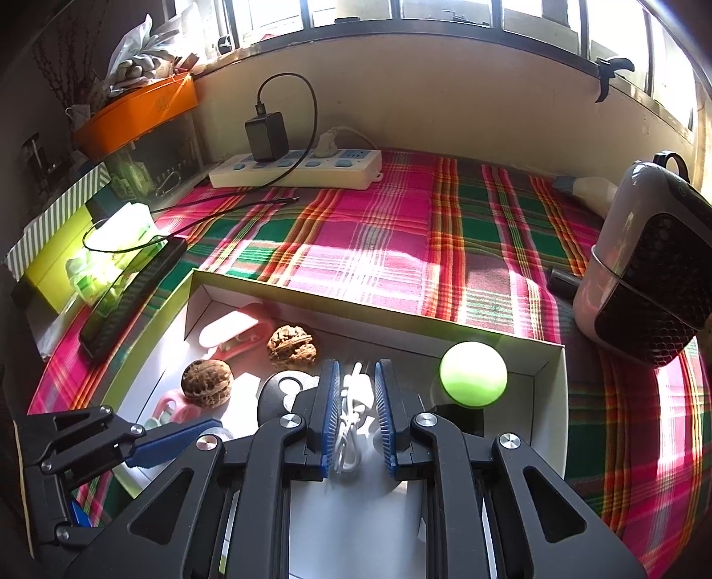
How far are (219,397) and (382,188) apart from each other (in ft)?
0.874

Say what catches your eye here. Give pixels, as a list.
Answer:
- white cable (353, 401)

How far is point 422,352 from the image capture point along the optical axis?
0.152 m

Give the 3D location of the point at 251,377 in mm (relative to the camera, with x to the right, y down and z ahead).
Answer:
(-62, 48, 154)

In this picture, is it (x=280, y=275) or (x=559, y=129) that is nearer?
(x=280, y=275)

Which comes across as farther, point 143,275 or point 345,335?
point 143,275

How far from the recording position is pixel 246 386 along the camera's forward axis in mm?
150

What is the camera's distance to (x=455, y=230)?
234mm

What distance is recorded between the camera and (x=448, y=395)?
10.9cm

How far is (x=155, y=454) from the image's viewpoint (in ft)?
0.297

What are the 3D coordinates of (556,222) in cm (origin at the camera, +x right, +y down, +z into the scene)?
(22.9, -8.6, 24.0)

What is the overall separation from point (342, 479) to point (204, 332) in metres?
0.114

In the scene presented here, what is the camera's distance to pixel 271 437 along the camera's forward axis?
0.071 meters

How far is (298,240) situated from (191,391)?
15.9 centimetres

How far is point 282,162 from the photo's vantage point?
321 millimetres

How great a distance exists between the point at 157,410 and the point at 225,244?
179 millimetres

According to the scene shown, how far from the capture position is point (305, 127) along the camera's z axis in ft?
1.253

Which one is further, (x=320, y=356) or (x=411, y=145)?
(x=411, y=145)
